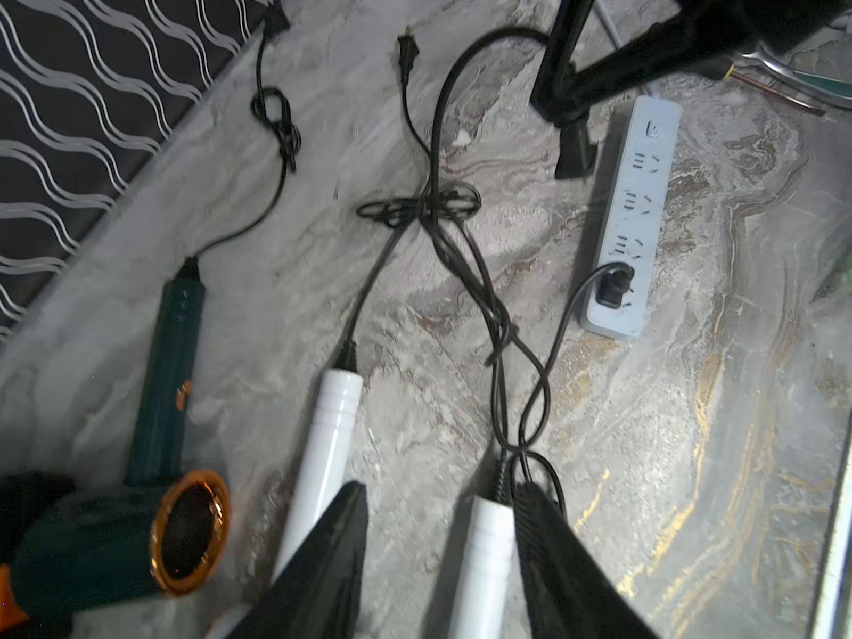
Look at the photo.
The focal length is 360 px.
What's the distance from my viewpoint to the white handle seen at (477, 613) in m? Digits only.
Answer:
0.241
Estimate the vertical offset, in the gripper frame, from the end-effector axis to the white handle seen at (477, 613). (in m)
Answer:
0.196 down
Which side would I find the white handle seen at (477, 613) on relative to my fingers, left or right?
Answer:
right
